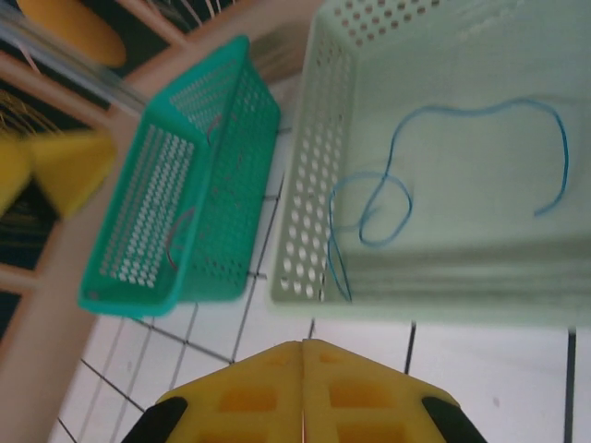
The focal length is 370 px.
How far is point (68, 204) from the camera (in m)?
0.240
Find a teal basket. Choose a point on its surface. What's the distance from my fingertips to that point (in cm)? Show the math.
Where the fingertips would meet: pixel (303, 359), depth ≈ 9.3 cm
Teal basket: pixel (175, 242), depth ≈ 57.1 cm
Ahead = object depth - fingertip depth = 57.1 - 9.3 = 47.8 cm
Right of the fingertips ≈ -18.9 cm
Down from the fingertips ≈ -0.8 cm
Distance = √(ahead² + right² + down²) = √(47.8² + (-18.9)² + (-0.8)²) = 51.4 cm
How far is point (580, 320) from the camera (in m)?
0.155
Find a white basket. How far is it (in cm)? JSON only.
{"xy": [384, 59], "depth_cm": 41.0}
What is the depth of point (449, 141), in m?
0.320
